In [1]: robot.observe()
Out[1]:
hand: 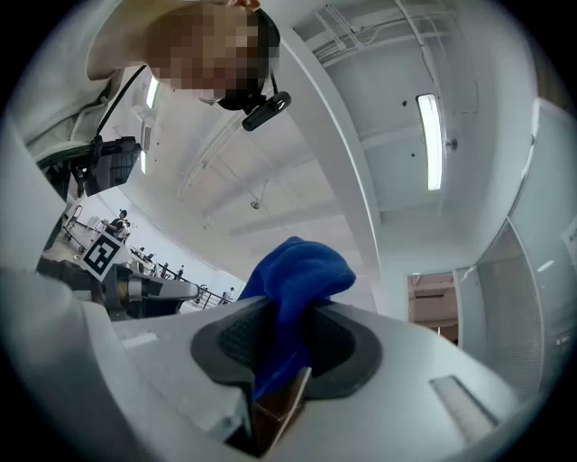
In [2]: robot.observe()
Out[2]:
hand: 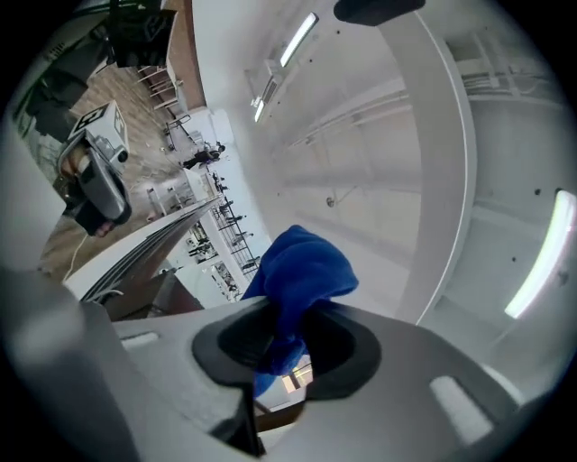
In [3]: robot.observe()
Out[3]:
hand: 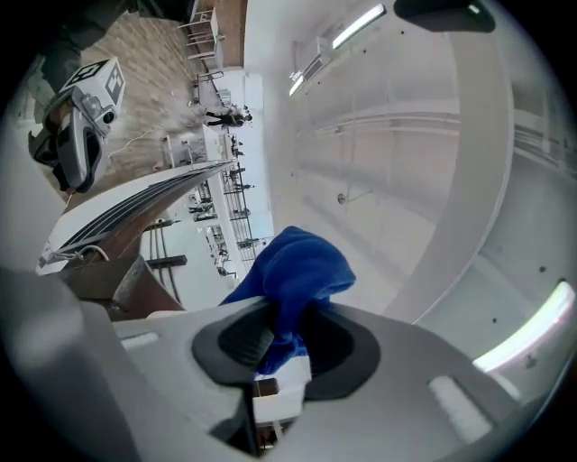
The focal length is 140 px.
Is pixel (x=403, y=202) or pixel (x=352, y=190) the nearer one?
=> Pixel (x=403, y=202)
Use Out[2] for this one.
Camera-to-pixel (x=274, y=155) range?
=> 4.84 meters
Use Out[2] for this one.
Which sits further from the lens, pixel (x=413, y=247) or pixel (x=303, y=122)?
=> Pixel (x=303, y=122)
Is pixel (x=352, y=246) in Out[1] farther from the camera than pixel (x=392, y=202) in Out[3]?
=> Yes
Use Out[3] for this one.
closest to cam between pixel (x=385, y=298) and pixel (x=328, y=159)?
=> Pixel (x=385, y=298)
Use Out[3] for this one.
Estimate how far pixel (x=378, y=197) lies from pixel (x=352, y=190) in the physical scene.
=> 0.72 meters
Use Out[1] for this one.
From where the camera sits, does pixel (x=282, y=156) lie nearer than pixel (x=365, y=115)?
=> No
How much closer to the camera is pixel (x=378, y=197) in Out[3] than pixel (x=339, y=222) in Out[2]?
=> 1.18 meters
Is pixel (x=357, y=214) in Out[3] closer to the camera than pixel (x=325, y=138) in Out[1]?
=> No
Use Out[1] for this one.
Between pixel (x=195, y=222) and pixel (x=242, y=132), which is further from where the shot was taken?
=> Pixel (x=195, y=222)
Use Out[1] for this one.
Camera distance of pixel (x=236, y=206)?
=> 3.86 meters
